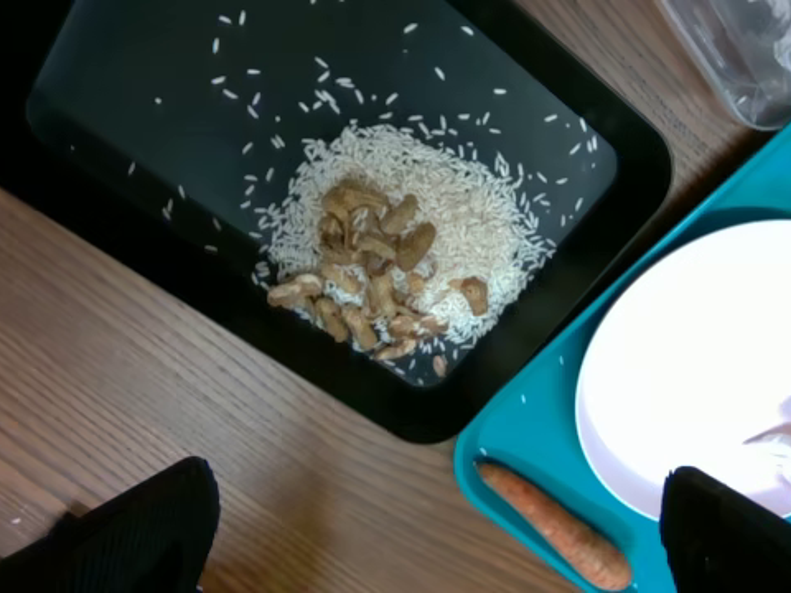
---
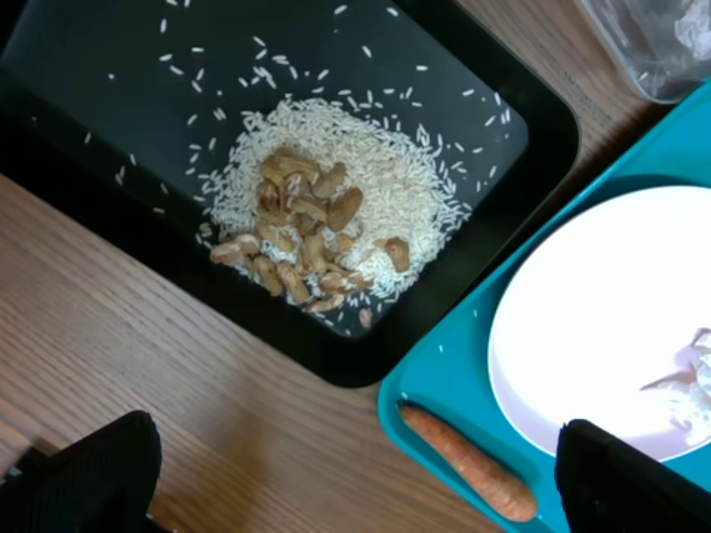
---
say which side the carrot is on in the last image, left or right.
right
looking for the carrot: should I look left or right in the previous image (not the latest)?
right
